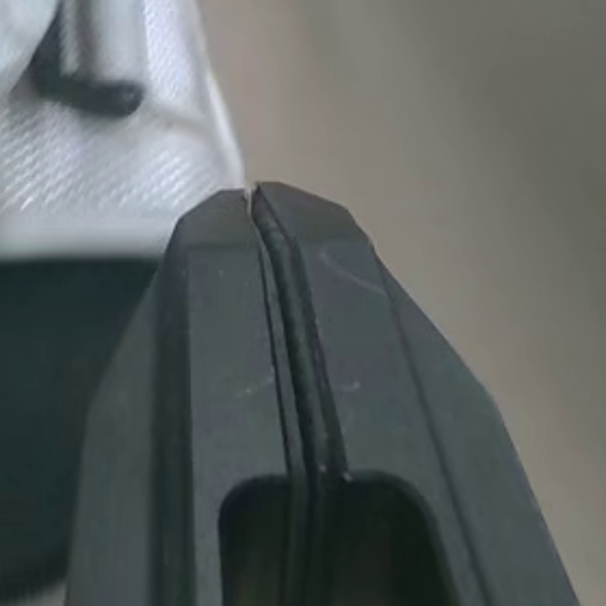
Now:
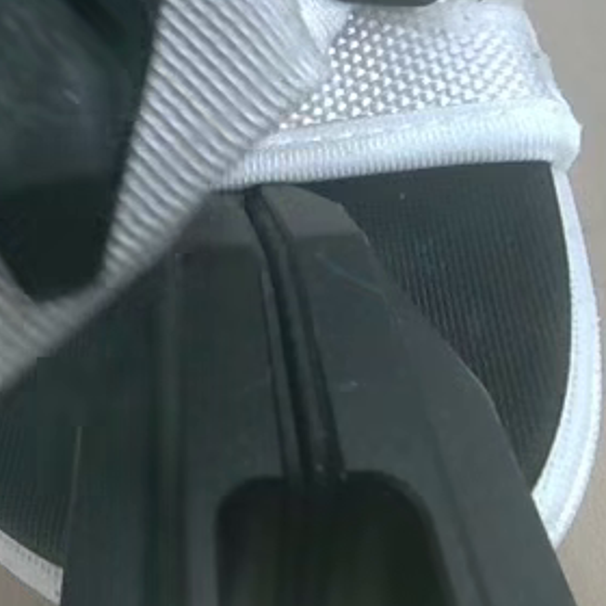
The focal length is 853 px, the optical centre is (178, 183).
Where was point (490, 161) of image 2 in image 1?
hidden
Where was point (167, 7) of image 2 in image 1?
moved
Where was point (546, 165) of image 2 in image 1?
hidden
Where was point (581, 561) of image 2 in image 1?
out of view
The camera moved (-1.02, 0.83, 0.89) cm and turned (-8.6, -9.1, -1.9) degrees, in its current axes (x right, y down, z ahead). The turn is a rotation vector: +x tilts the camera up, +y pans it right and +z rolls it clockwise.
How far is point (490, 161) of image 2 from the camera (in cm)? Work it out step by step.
In image 1: hidden, so can't triangulate
Estimated depth: about 10.0 cm
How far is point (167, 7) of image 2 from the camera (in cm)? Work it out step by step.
In image 1: it moved, so can't triangulate
Estimated depth: about 5.8 cm
